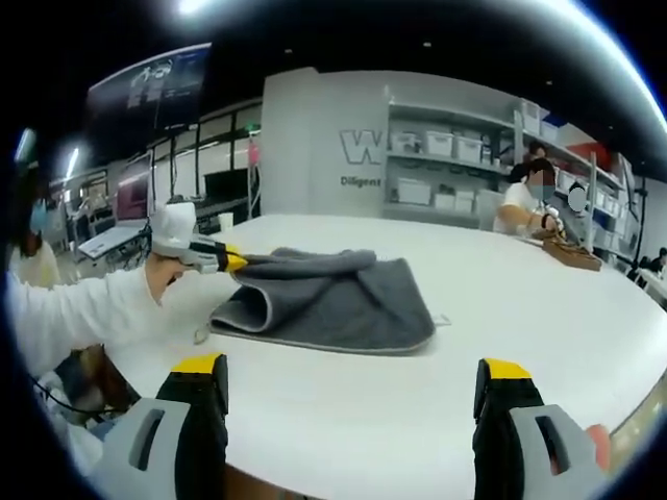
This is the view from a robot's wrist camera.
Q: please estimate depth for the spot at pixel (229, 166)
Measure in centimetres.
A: roughly 333.6 cm
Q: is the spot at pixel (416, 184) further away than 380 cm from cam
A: no
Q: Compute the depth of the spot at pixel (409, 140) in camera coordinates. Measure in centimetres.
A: roughly 201.3 cm
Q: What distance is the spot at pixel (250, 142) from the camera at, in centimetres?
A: roughly 243.1 cm
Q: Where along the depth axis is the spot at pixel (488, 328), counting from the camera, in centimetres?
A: roughly 32.3 cm
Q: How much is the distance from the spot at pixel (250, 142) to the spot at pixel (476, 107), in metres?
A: roughly 3.091 m
